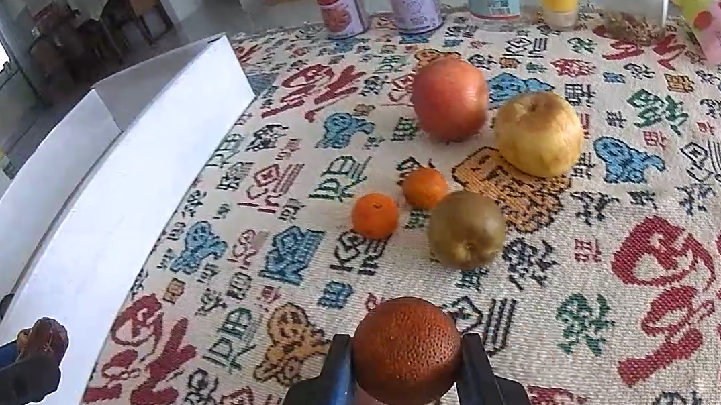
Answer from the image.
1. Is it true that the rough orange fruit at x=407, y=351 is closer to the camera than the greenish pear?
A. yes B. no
A. yes
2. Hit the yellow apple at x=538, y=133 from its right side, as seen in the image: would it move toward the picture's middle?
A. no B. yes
B. yes
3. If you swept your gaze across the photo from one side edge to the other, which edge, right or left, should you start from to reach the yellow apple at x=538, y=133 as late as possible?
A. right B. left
B. left
